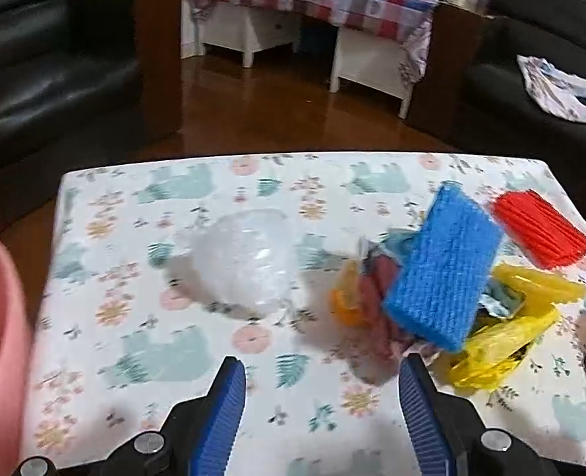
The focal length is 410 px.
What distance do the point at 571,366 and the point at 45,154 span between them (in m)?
1.22

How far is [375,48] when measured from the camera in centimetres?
155.9

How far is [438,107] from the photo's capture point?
1450 mm

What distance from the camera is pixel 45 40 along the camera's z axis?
1.12 meters

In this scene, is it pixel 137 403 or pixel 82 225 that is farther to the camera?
pixel 82 225

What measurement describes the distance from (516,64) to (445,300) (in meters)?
1.57

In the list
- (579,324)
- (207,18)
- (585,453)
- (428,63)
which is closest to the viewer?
(585,453)

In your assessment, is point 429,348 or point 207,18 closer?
point 429,348

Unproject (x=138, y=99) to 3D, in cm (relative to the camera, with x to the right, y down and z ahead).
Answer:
(-48.2, -43.3, 115.1)

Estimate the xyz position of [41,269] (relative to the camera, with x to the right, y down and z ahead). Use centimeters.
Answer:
(-64.6, 6.9, 89.4)

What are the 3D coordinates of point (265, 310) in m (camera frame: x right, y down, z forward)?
(-0.017, 0.045, 0.250)

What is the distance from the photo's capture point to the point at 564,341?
24.8 centimetres

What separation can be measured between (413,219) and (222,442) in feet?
0.93

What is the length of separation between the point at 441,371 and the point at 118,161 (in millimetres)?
1243

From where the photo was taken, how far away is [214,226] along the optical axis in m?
0.24

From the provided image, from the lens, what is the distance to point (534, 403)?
0.21 m

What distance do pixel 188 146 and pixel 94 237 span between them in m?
1.14

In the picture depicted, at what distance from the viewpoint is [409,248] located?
21.8 cm

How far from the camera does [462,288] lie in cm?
20.4

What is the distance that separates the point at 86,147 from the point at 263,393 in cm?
112.6

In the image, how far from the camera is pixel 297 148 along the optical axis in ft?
4.59

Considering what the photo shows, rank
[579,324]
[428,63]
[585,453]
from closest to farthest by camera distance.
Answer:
[585,453], [579,324], [428,63]
